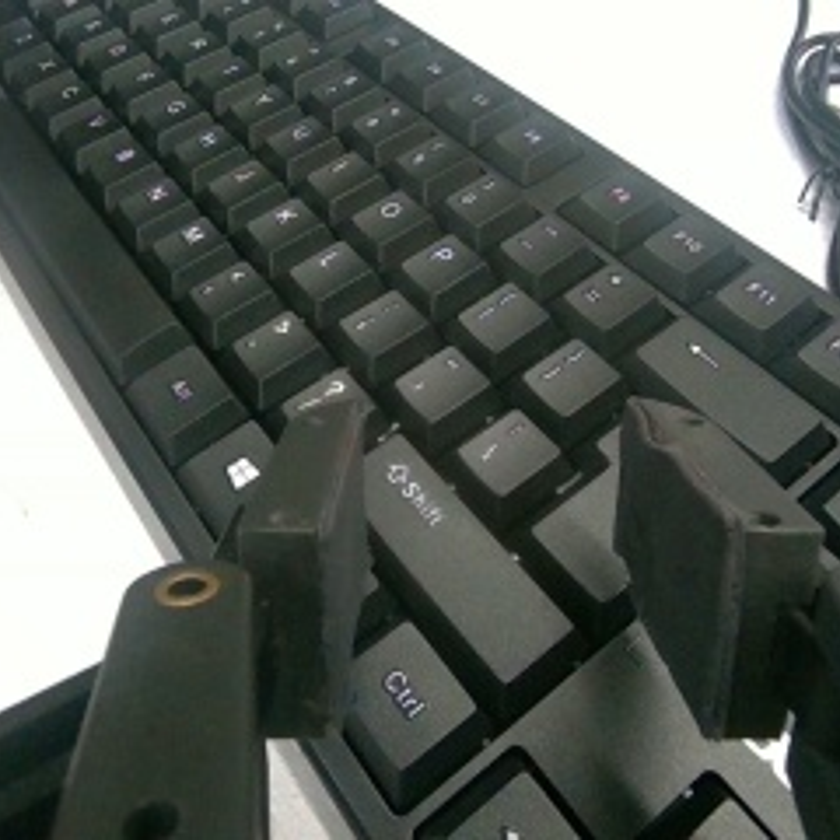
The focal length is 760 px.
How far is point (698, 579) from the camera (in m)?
0.075
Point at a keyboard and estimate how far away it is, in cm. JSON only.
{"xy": [306, 225], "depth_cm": 16.7}
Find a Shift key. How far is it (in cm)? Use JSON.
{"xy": [481, 607], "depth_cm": 11.7}
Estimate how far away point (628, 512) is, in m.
0.092
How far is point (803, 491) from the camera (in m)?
0.126
